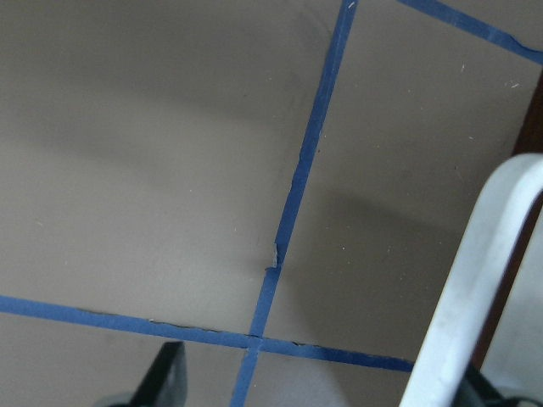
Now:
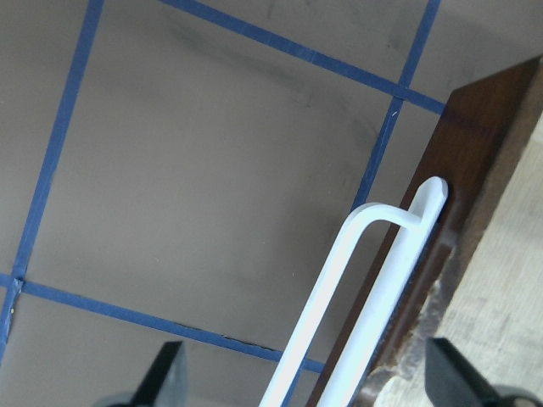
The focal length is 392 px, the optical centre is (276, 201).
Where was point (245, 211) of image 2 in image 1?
[160, 148]
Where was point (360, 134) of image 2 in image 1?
[308, 34]
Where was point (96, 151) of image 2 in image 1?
out of view
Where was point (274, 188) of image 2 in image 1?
[197, 114]
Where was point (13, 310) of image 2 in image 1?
out of view
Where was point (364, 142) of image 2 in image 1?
[314, 44]
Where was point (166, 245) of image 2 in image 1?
[51, 202]
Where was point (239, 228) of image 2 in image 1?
[154, 172]
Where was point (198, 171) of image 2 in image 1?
[85, 94]
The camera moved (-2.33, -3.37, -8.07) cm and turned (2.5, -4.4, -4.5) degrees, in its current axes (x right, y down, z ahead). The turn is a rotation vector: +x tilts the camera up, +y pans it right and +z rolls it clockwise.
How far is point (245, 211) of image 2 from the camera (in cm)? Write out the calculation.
Same point in image 1: (160, 148)
Lens distortion: small
Without the rotation = (160, 148) rotated by (-2.5, 4.4, 4.5) degrees = (196, 159)
Disparity in y = 159 - 211 = -52 px
Pixels from centre = 159 - 201 = -42 px
Depth = (focal length * move down - pixels from centre * move ahead) / disparity = (392 * (-3.37) - (-42) * (-8.07)) / (-52) = (-1321.04 - 338.94) / (-52) = -1659.98 / (-52) = 31.9 cm
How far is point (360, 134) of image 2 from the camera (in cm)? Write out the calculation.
Same point in image 1: (308, 34)
Lens distortion: small
Without the rotation = (308, 34) rotated by (-2.5, 4.4, 4.5) degrees = (350, 56)
Disparity in y = 56 - 134 = -78 px
Pixels from centre = 56 - 201 = -145 px
Depth = (focal length * move down - pixels from centre * move ahead) / disparity = (392 * (-3.37) - (-145) * (-8.07)) / (-78) = (-1321.04 - 1170.15) / (-78) = -2491.19 / (-78) = 31.9 cm
